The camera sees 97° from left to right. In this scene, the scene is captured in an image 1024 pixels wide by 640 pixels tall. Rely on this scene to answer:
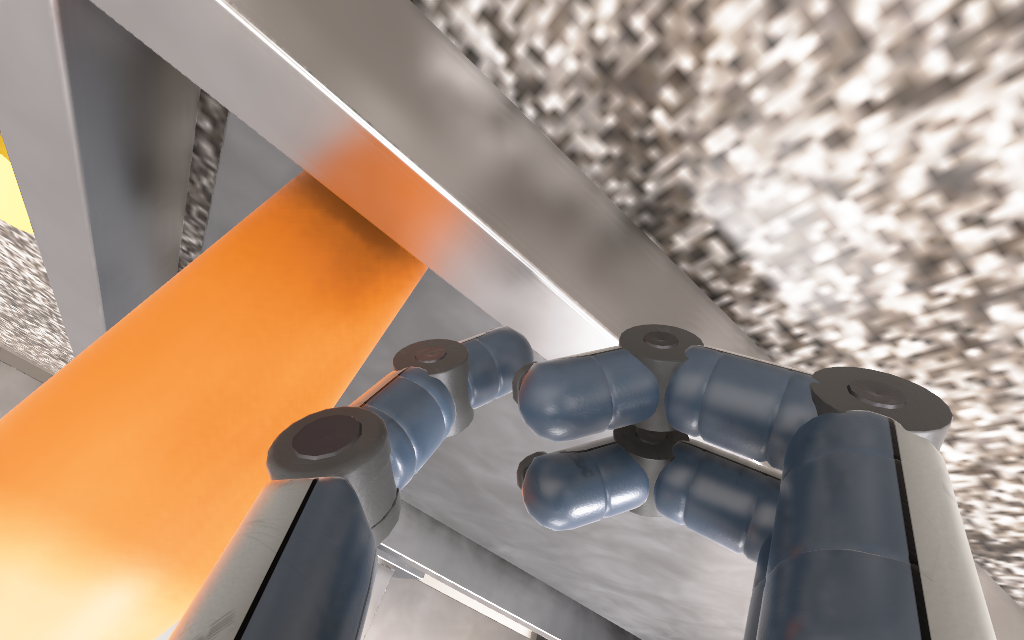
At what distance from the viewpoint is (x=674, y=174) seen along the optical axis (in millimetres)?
158

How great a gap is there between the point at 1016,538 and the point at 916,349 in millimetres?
165

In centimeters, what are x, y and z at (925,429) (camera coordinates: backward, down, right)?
(-6.1, 1.5, 5.6)

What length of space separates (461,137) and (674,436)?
100mm

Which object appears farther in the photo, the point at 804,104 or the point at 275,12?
the point at 804,104

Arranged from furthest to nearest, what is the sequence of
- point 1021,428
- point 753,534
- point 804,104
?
1. point 1021,428
2. point 804,104
3. point 753,534

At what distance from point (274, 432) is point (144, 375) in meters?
0.031

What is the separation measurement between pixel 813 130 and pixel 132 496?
196 millimetres

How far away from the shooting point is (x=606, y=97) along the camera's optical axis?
14.7cm

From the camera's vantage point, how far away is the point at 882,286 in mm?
164

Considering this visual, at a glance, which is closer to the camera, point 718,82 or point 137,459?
point 137,459

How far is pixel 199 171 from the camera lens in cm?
23.8

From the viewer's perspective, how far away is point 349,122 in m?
0.114

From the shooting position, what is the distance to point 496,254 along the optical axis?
0.130 metres

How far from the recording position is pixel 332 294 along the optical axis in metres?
0.134

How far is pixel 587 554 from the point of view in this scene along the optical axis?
1.439 ft

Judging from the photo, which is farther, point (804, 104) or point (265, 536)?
point (804, 104)

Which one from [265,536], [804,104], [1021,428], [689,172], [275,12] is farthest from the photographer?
[1021,428]

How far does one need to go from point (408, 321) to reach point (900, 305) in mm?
217

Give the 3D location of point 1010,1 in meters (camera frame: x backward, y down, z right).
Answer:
(-0.104, -0.074, 0.115)

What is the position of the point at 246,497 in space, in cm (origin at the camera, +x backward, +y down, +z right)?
(-11.1, 4.3, -6.5)

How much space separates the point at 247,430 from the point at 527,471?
0.227 ft

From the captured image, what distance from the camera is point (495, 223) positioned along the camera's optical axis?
12.7 centimetres
